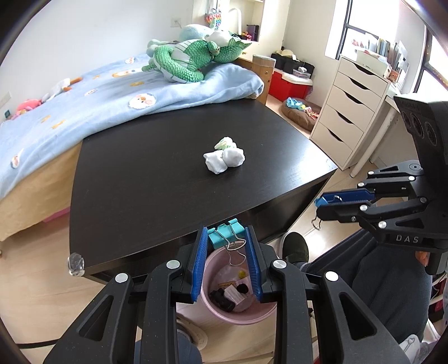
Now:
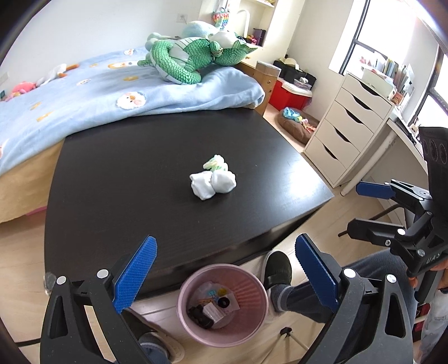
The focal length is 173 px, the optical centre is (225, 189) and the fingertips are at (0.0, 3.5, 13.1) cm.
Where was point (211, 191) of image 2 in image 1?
[224, 165]
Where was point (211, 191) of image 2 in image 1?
[223, 165]
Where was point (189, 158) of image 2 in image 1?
[201, 143]
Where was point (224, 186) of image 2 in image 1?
[234, 160]
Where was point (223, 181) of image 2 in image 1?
[233, 155]
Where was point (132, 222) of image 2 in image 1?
[155, 200]
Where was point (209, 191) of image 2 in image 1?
[221, 165]
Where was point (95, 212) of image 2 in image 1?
[119, 196]
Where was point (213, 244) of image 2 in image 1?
[229, 210]
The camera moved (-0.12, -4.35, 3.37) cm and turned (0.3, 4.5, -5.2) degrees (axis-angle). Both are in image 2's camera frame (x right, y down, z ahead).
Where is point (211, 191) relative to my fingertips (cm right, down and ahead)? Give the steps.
Same point in image 1: (224, 165)
Lens distortion: small
With the camera's turn undone = (224, 165) rotated by (-0.3, -4.5, 5.2) degrees = (213, 165)
Disparity in y = 165 - 191 = -26 px
Pixels from centre = 165 - 189 = -24 px
Depth = (focal length × move down - pixels from centre × move ahead) / disparity = (173 × (-4.35) - (-24) × 3.37) / (-26) = (-752.55 - (-80.88)) / (-26) = -671.67 / (-26) = 25.8 cm
Right of the camera = (x - centre x) × depth / focal length = (211 - 225) × 25.8 / 173 = -2.1 cm
Down from the camera = (y - centre y) × depth / focal length = (191 - 189) × 25.8 / 173 = 0.3 cm
Offset = (right, down, depth) - fingertips = (-2.1, 0.3, 25.8) - (0.0, 3.5, 13.1) = (-2.1, -3.2, 12.7) cm
Between the fingers? no
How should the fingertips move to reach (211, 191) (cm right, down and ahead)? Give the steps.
Same point in image 1: (223, 165)
Lens distortion: small
With the camera's turn undone = (223, 165) rotated by (-0.3, -4.5, 5.2) degrees = (212, 165)
Disparity in y = 165 - 191 = -26 px
Pixels from centre = 165 - 189 = -24 px
Depth = (focal length × move down - pixels from centre × move ahead) / disparity = (173 × (-4.35) - (-24) × 3.37) / (-26) = (-752.55 - (-80.88)) / (-26) = -671.67 / (-26) = 25.8 cm
Right of the camera = (x - centre x) × depth / focal length = (211 - 225) × 25.8 / 173 = -2.1 cm
Down from the camera = (y - centre y) × depth / focal length = (191 - 189) × 25.8 / 173 = 0.3 cm
Offset = (right, down, depth) - fingertips = (-2.1, 0.3, 25.8) - (0.0, 3.5, 13.1) = (-2.1, -3.2, 12.7) cm
Between the fingers? no
